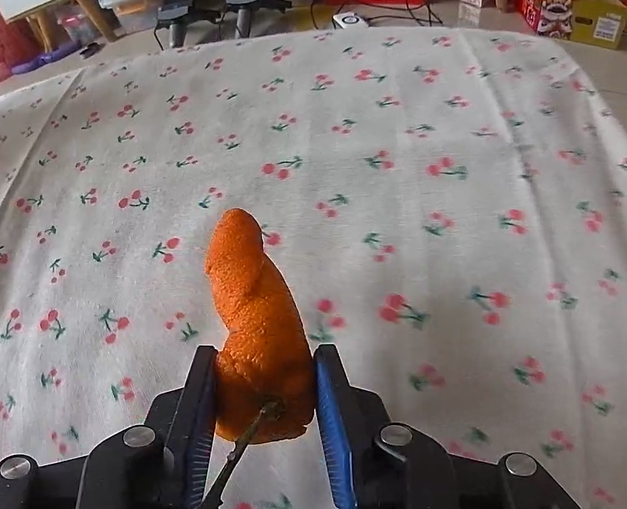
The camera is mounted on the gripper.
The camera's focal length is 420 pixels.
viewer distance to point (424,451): 7.3 cm.
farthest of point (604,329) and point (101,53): Point (101,53).
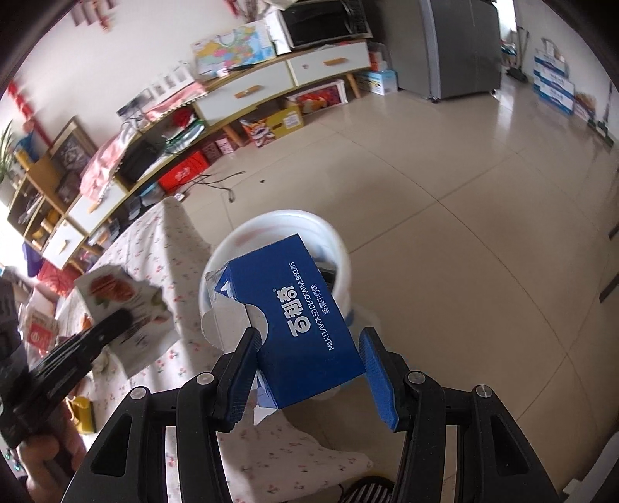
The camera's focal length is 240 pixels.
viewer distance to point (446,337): 44.2 cm.
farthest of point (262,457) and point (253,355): Point (262,457).
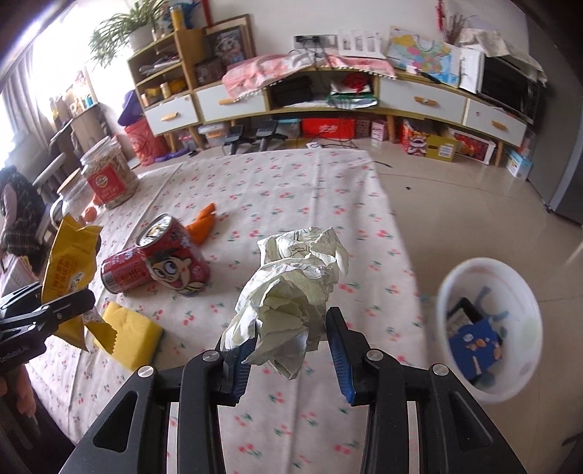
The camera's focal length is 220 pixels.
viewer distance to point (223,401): 6.5 cm.
